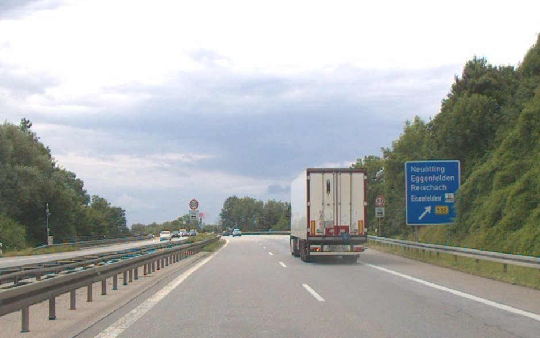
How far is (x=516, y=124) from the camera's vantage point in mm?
53210

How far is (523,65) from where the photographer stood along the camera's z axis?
234 ft

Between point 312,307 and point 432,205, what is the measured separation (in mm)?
41322

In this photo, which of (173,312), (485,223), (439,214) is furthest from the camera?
(439,214)

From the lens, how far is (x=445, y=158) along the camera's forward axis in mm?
62091

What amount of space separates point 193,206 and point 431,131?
19.1 metres

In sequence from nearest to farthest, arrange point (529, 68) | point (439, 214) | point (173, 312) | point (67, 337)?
point (67, 337), point (173, 312), point (439, 214), point (529, 68)

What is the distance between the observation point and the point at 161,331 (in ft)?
45.4

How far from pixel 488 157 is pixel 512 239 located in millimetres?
17524

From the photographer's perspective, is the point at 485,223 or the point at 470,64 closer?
the point at 485,223

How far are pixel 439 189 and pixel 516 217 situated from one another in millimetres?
13248

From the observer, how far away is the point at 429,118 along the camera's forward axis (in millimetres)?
72010

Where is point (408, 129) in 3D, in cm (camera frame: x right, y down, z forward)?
(1177, -323, 7933)

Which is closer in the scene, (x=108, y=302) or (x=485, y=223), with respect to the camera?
(x=108, y=302)

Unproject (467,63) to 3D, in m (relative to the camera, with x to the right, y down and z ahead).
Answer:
(14.05, -7.09, 66.50)

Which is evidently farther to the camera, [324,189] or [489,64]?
[489,64]

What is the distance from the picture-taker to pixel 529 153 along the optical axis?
168 ft

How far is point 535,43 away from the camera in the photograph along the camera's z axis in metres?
71.7

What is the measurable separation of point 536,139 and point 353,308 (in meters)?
35.6

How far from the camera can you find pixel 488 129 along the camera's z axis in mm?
61052

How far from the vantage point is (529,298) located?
841 inches

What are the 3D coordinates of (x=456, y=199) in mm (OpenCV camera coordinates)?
(11812, 1823, 58694)

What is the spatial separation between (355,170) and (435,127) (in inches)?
1319
